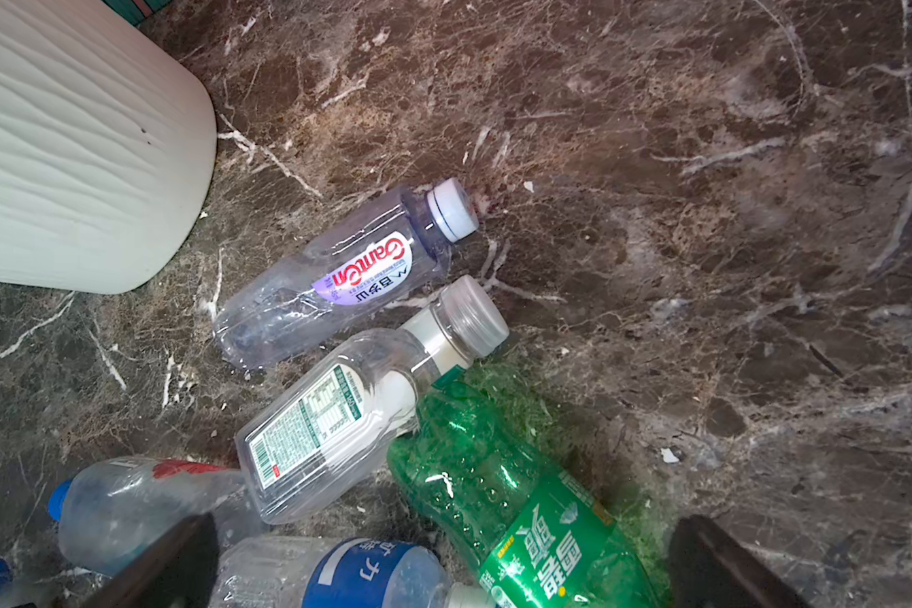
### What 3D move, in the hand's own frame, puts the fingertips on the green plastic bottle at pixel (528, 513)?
39 mm to the right; 81 mm down; 68 mm forward

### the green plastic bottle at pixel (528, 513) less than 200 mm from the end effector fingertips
Yes

